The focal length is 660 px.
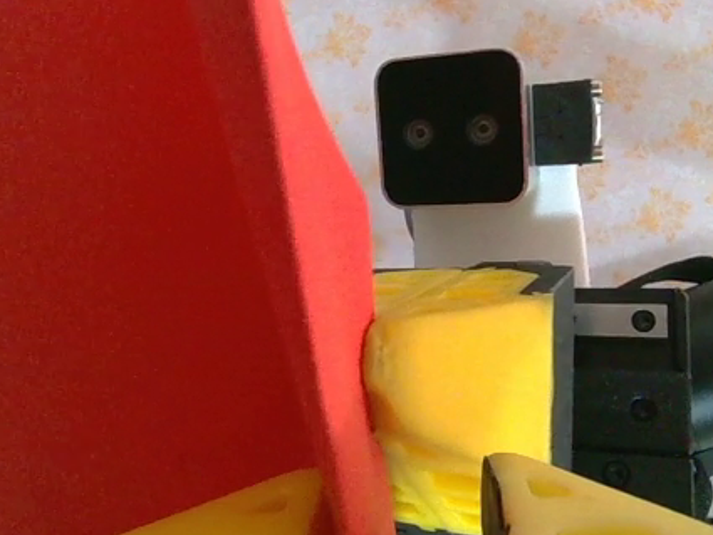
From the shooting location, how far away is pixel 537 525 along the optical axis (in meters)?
0.07

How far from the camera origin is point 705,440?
0.22 m

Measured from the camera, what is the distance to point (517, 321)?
0.358ft

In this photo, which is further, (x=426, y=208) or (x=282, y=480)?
(x=426, y=208)

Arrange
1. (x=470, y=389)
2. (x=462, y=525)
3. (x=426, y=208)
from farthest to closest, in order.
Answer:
1. (x=426, y=208)
2. (x=462, y=525)
3. (x=470, y=389)

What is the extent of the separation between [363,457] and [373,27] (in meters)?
0.63

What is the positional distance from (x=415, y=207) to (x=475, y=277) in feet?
0.19

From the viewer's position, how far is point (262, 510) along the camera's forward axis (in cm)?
7.7

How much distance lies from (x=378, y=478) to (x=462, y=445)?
1.4 centimetres

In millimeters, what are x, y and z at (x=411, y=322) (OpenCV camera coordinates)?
(9, 8, 102)

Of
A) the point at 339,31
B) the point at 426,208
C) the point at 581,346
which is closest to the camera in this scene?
the point at 581,346

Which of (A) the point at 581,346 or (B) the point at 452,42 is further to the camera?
(B) the point at 452,42

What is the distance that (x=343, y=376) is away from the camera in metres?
0.09

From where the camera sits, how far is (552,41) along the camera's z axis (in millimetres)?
615

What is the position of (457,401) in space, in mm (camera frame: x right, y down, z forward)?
(16, 21, 103)

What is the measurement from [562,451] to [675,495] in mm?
48

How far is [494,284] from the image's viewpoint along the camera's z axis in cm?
13.0

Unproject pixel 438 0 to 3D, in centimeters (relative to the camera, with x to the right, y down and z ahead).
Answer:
(8.2, -26.6, 64.4)

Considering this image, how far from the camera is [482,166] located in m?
0.18

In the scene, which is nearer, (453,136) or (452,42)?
(453,136)

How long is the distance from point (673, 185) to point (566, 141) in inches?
19.23

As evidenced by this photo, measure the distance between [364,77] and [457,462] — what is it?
2.021 ft

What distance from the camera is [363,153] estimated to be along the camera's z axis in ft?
2.26
